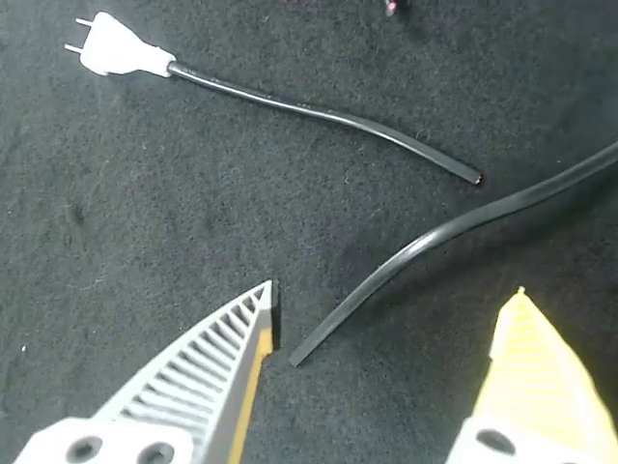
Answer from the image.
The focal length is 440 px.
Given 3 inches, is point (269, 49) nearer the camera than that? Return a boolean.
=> false
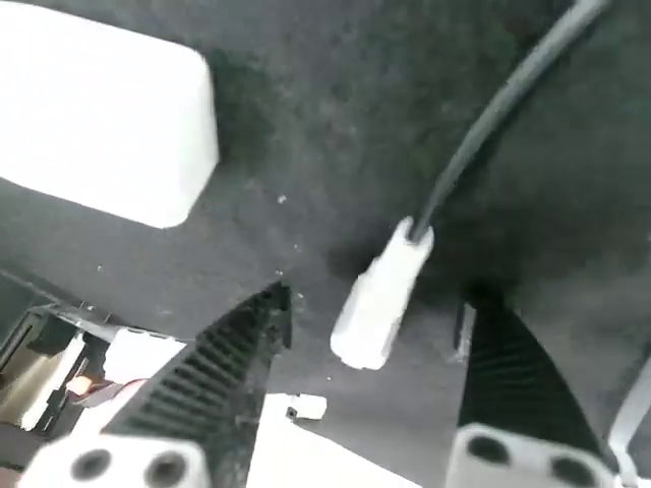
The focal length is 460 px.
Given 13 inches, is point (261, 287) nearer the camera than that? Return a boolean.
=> true
